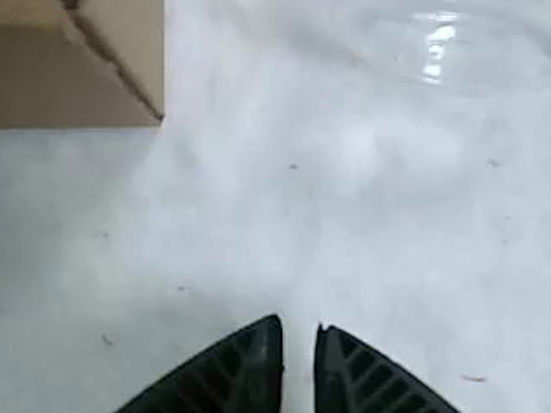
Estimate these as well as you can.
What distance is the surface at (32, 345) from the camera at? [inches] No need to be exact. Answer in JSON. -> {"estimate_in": 7}
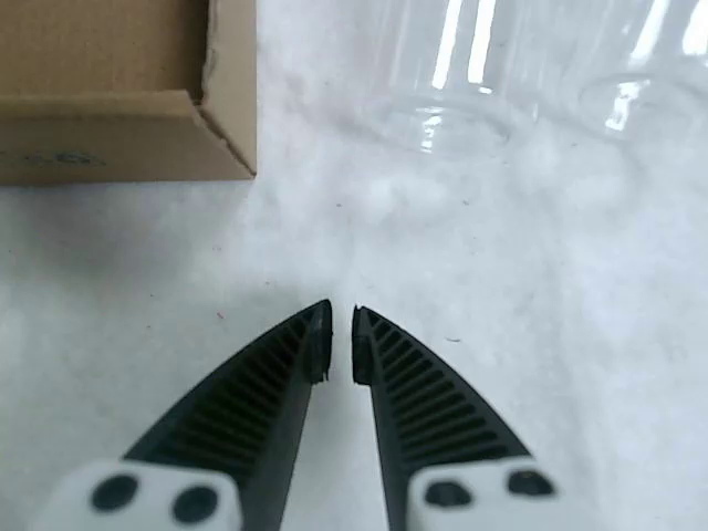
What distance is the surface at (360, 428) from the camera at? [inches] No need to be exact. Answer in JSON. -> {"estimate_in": 7}
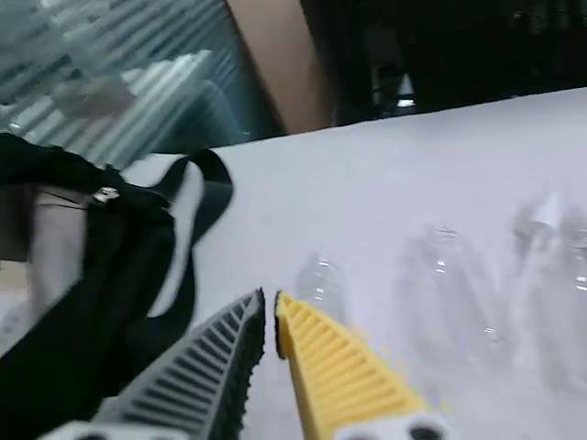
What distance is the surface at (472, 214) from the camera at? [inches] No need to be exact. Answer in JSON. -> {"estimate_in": 15}
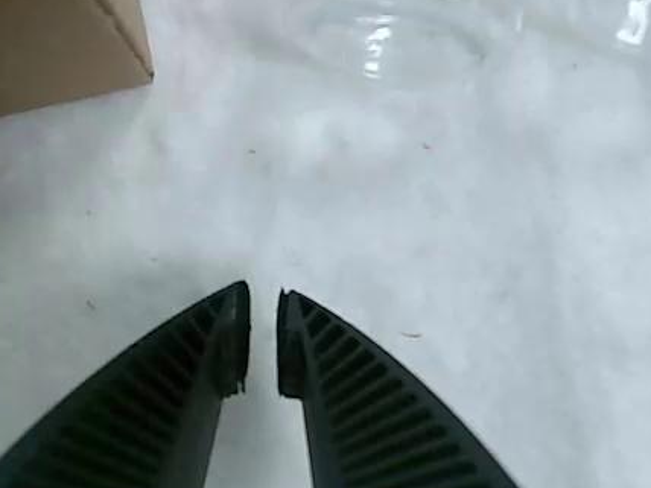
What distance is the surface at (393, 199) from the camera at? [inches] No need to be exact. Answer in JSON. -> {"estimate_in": 8}
